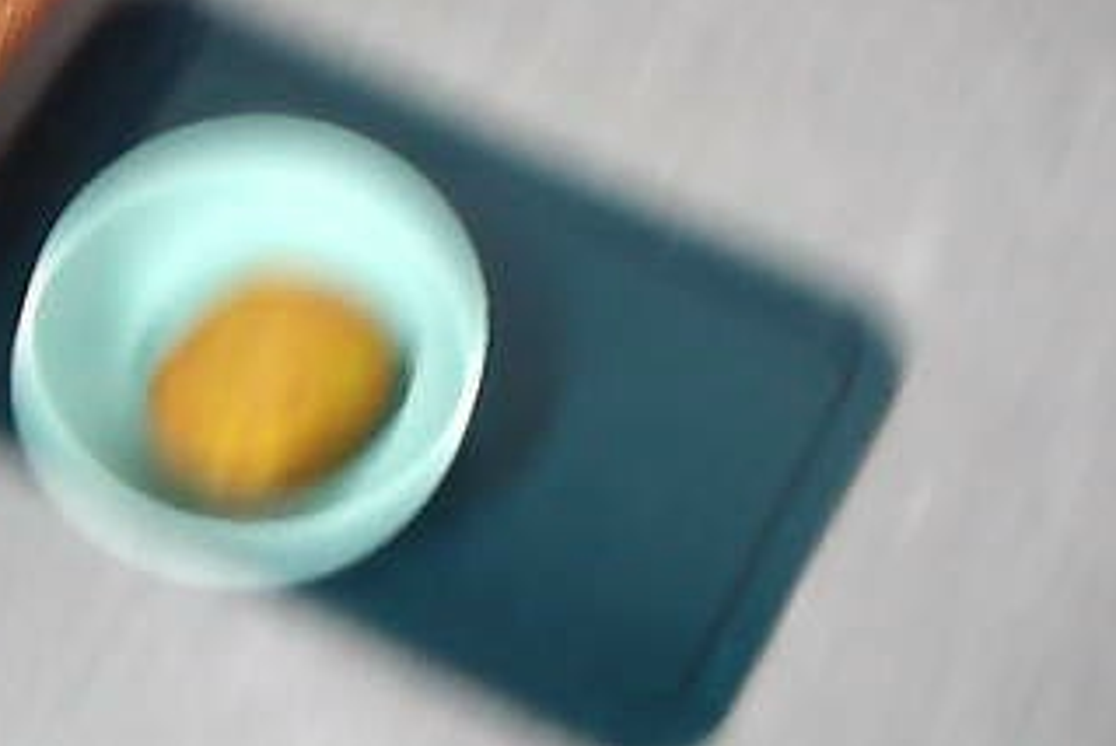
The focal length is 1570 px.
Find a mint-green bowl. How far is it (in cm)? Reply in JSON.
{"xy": [215, 204], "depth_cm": 43.0}
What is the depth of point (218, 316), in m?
0.42
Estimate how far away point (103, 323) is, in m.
0.43
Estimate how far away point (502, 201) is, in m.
0.48
